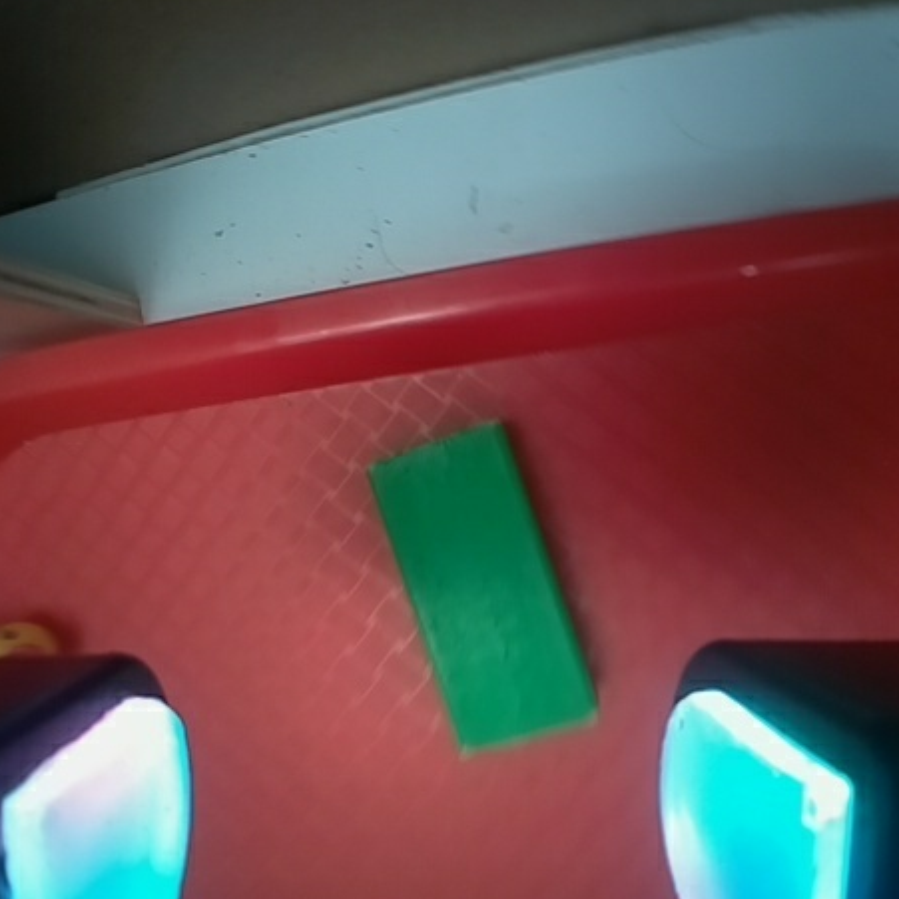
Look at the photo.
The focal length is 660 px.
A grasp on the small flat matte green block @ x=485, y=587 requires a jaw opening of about 3.0 centimetres.
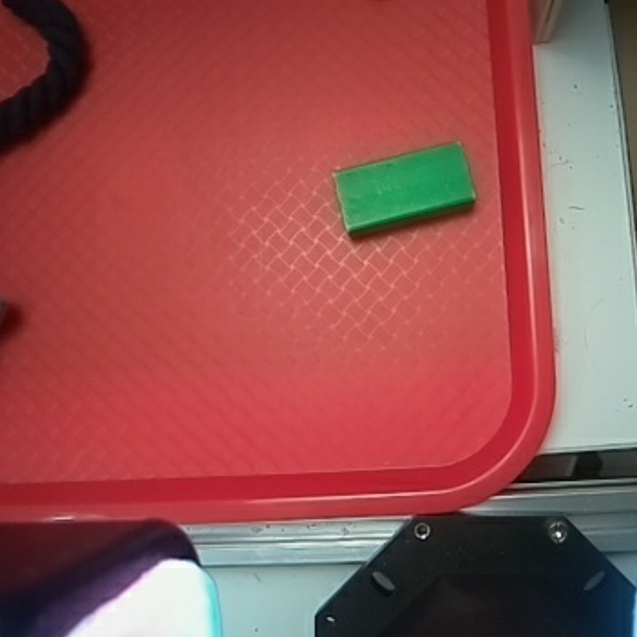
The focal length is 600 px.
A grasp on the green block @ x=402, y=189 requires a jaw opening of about 3.3 centimetres.
